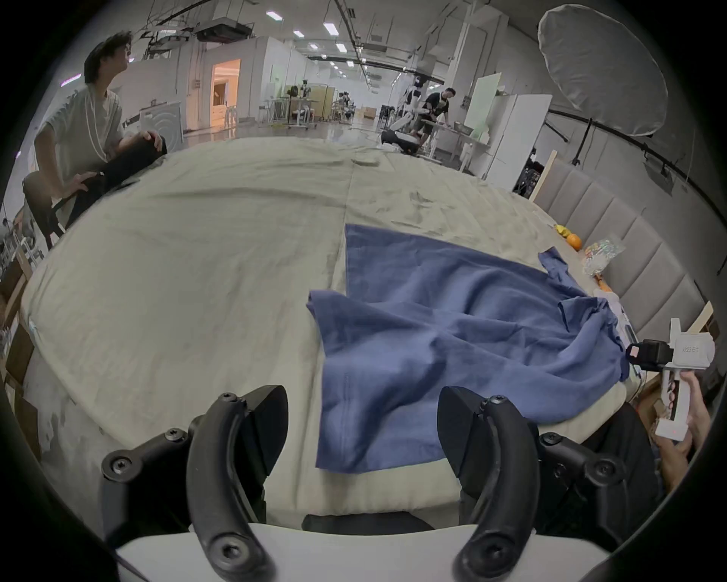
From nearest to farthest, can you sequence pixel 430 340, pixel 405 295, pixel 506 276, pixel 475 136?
pixel 430 340, pixel 405 295, pixel 506 276, pixel 475 136

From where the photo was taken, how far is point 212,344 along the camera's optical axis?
0.165 meters

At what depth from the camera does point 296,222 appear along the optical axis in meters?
0.315

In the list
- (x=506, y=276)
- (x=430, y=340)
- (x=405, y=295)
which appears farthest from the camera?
(x=506, y=276)

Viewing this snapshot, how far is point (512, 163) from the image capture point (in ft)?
7.165

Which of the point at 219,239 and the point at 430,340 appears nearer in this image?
the point at 430,340

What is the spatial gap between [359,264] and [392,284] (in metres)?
0.051

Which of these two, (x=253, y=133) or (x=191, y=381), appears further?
(x=253, y=133)

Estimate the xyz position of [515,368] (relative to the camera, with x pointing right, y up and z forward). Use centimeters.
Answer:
(17.1, -8.7, 19.6)

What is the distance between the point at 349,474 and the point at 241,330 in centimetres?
15.8

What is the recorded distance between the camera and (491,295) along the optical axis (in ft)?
0.929

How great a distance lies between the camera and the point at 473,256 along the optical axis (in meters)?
0.335

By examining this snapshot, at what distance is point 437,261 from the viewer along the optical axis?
0.307 meters

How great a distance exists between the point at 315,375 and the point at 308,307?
0.228ft

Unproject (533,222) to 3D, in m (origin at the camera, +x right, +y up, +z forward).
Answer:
(0.702, 0.289, 0.686)

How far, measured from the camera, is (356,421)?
5.78 inches

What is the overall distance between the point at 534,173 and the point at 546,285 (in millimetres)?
4045

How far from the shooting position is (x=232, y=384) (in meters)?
0.148

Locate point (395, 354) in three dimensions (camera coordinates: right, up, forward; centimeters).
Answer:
(2.8, -5.7, 18.7)

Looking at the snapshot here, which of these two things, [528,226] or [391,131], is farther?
[391,131]

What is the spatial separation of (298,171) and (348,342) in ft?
1.569

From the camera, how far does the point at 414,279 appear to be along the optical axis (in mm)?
273

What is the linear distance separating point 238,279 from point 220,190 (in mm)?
288
